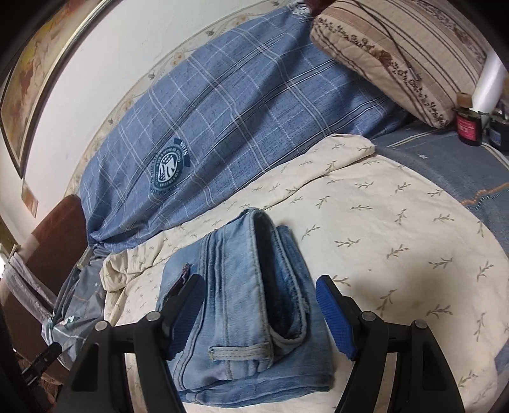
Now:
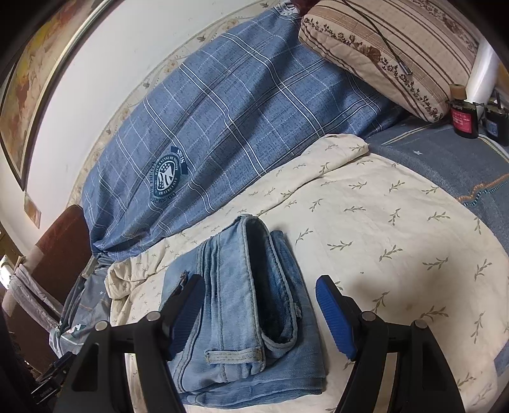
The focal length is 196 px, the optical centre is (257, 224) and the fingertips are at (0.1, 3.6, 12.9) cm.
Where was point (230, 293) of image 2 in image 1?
[236, 287]
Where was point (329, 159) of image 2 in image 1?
[336, 157]
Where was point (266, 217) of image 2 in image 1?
[270, 212]
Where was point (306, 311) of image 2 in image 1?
[314, 307]
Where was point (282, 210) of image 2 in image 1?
[287, 206]
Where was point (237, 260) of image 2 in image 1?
[243, 253]
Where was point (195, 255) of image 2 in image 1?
[199, 248]
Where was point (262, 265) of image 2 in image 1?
[268, 260]
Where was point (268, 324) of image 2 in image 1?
[275, 320]
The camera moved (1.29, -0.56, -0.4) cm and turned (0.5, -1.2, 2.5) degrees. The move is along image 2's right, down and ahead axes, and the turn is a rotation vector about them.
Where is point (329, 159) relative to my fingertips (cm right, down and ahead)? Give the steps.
In image 1: (336, 157)
Lens distortion: too large to triangulate
Depth by eye ≈ 28.9 cm
Right of the camera ≈ 11.5 cm
Down from the camera ≈ -10.5 cm
From the fingertips = (right, down, depth) − fingertips = (11.5, -10.5, 28.9) − (0.1, 3.6, 12.9) = (11.4, -14.1, 16.0) cm
Would closing now pinch that exact spot? no
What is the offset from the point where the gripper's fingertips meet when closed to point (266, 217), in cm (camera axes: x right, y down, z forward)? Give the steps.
In image 1: (270, 212)
Lens distortion: small
Without the rotation = (270, 212) rotated by (-0.5, 1.2, -2.5) degrees = (274, 213)
Disparity in x = 274 − 266 = 8 px, too small to triangulate
Depth by eye ≈ 32.7 cm
Right of the camera = (x − centre x) × depth ÷ focal length = (266 − 257) × 32.7 ÷ 196 = 1.5 cm
Down from the camera = (y − centre y) × depth ÷ focal length = (217 − 224) × 32.7 ÷ 196 = -1.2 cm
From the fingertips = (right, down, depth) − fingertips = (1.5, -1.2, 32.7) − (0.1, 3.6, 12.9) = (1.4, -4.8, 19.8) cm
Would closing now pinch that exact spot? no
